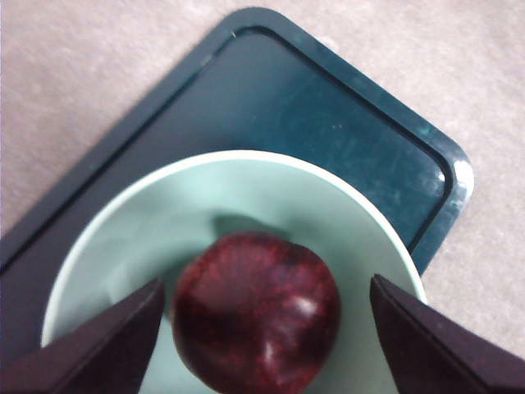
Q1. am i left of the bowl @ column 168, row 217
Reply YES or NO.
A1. NO

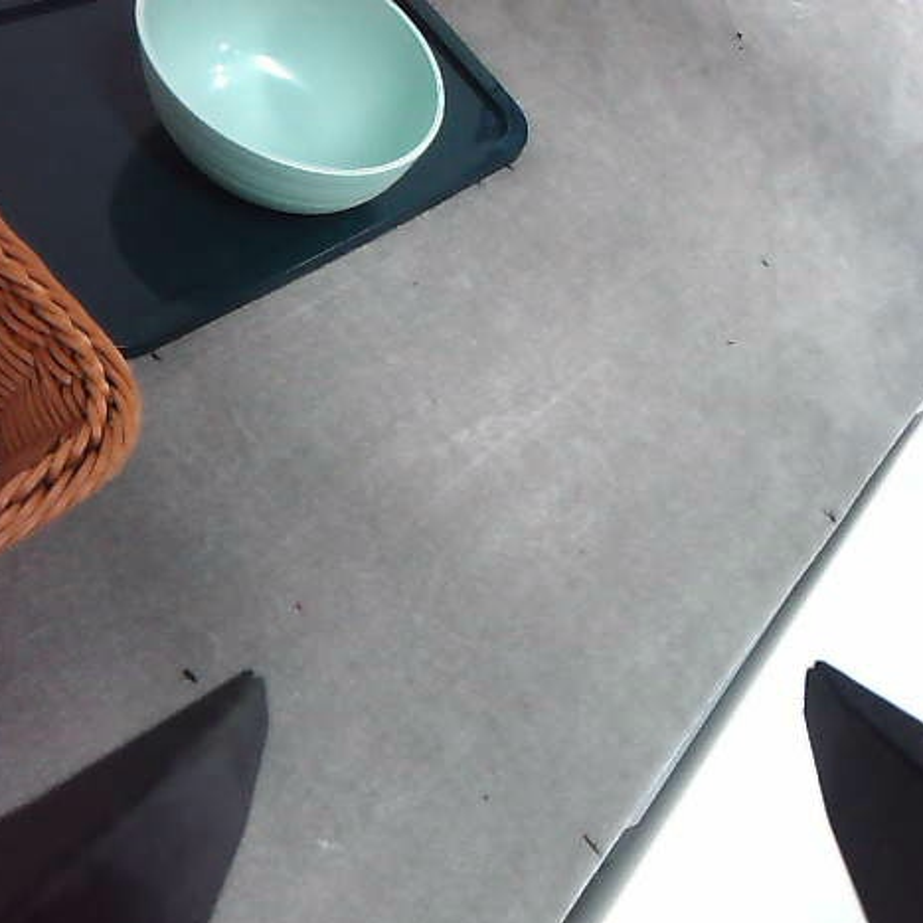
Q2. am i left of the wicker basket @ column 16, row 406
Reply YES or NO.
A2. NO

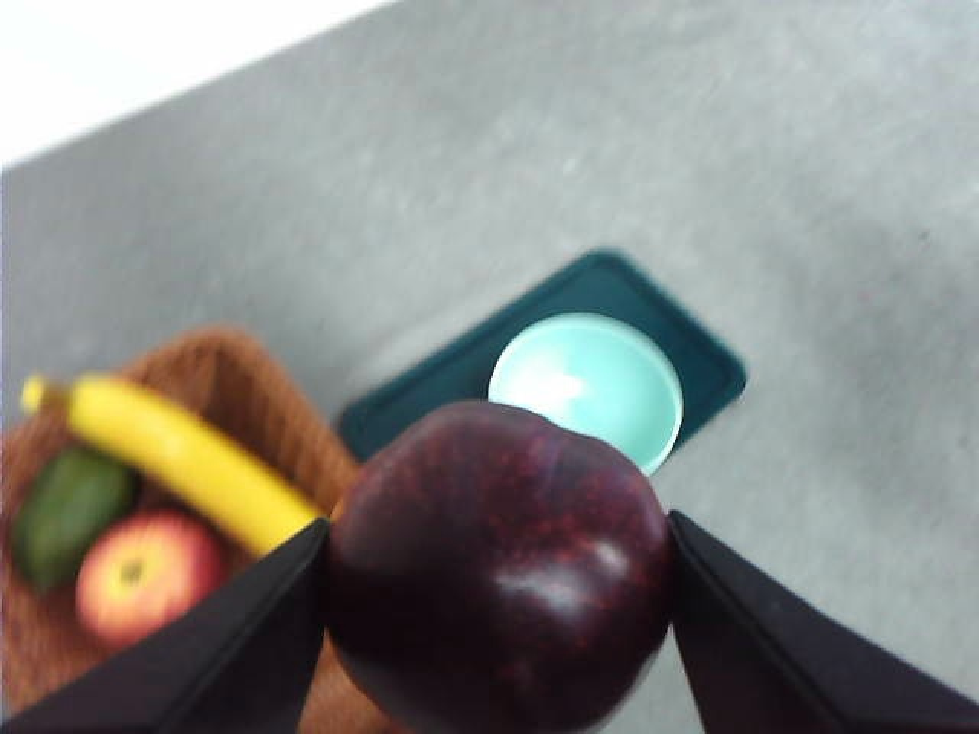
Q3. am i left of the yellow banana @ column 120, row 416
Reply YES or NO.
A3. NO

